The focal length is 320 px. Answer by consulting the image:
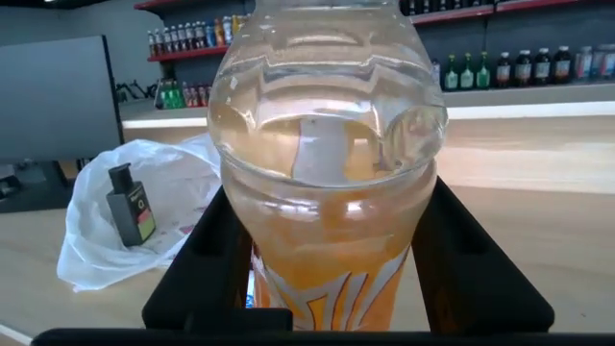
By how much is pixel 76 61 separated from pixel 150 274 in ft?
2.124

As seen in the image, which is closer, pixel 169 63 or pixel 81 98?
pixel 81 98

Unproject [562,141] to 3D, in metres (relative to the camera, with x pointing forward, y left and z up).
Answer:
(0.526, -0.430, 0.055)

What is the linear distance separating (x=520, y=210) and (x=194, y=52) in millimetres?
2194

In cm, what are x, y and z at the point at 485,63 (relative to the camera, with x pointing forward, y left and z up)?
(175.3, -100.1, 61.7)

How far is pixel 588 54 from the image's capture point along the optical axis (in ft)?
5.242

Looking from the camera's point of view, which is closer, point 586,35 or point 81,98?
point 81,98

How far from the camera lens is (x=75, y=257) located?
1.581 feet

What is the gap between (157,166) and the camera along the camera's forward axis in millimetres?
673

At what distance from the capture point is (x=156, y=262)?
0.471 metres

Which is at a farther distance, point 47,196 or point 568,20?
point 568,20

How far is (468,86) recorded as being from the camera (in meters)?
1.792

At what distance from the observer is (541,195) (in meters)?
0.544

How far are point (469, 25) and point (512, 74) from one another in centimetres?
36.0

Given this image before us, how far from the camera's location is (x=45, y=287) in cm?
46.0

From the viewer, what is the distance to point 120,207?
1.790ft

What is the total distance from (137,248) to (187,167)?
0.223m

